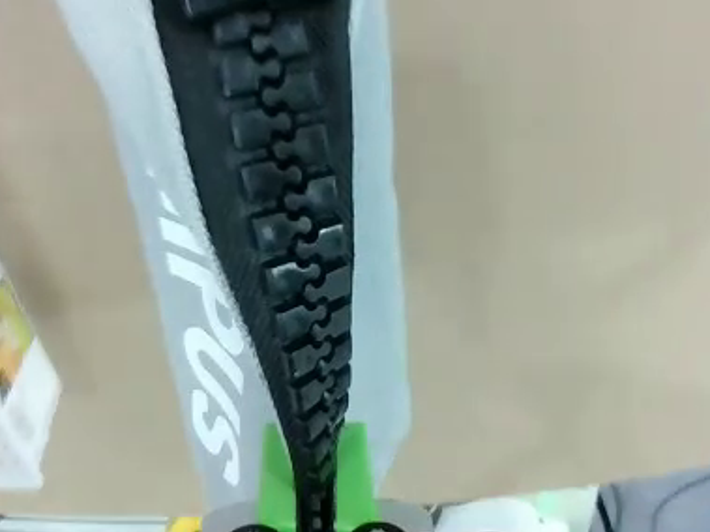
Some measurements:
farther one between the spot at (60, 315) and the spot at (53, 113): The spot at (60, 315)
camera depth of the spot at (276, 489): 4.6 in
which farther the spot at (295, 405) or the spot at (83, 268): The spot at (83, 268)
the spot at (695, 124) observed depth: 11.8 in
